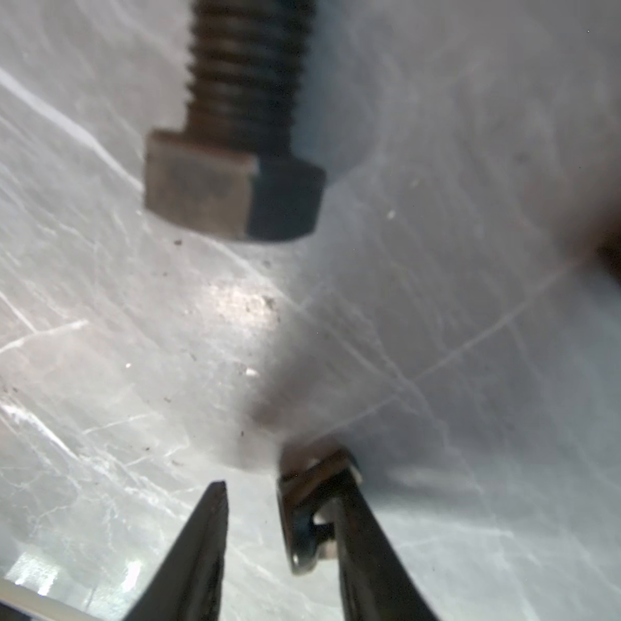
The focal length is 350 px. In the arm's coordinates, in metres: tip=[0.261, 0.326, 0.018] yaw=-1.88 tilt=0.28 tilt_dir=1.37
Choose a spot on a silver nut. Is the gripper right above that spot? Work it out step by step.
Silver nut: at (301, 519)
Going straight down, the gripper lands at: (284, 503)
Offset right in the picture: about 0.005 m
Offset up in the picture: about 0.000 m
Picture right, in the arm's axes = (cos(yaw), sin(yaw)) = (cos(-1.88), sin(-1.88)) = (-0.304, -0.953)
Picture up, in the arm's axes = (-sin(yaw), cos(yaw)) = (0.953, -0.304)
Move = offset right * picture right + offset up * picture up = 0.005 * (-0.304, -0.953) + 0.000 * (0.953, -0.304) = (-0.002, -0.005) m
New position = tip + move = (0.261, 0.326) + (-0.002, -0.005) = (0.259, 0.321) m
Distance to move = sqrt((-0.002)^2 + (-0.005)^2) = 0.005 m
Lined up (within 0.02 m)? 0.005 < 0.02, so yes
